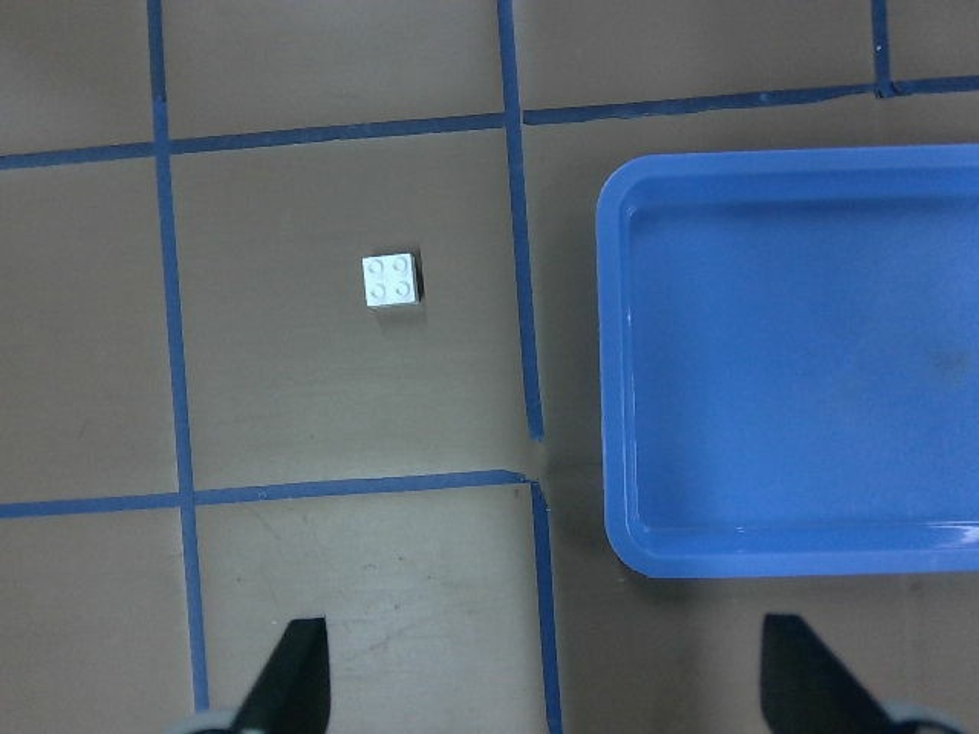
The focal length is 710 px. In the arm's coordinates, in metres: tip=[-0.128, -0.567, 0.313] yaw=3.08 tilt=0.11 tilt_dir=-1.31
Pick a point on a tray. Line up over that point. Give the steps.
Tray: pixel (790, 291)
Where the gripper would land: (529, 453)
Error right in the picture ~ 0.174 m
Error up in the picture ~ 0.107 m
Picture right, in the arm's axes = (cos(yaw), sin(yaw)) = (cos(3.08), sin(3.08)) = (-0.998, 0.062)
Picture up, in the arm's axes = (-sin(yaw), cos(yaw)) = (-0.062, -0.998)
Move = error right * picture right + error up * picture up = 0.174 * (-0.998, 0.062) + 0.107 * (-0.062, -0.998) = (-0.180, -0.096) m
Goal = tip + move = (-0.128, -0.567) + (-0.180, -0.096) = (-0.308, -0.663) m
Distance to move = sqrt((-0.180)**2 + (-0.096)**2) = 0.204 m
Lined up before the move (within 0.02 m)? 0.204 >= 0.02, so no
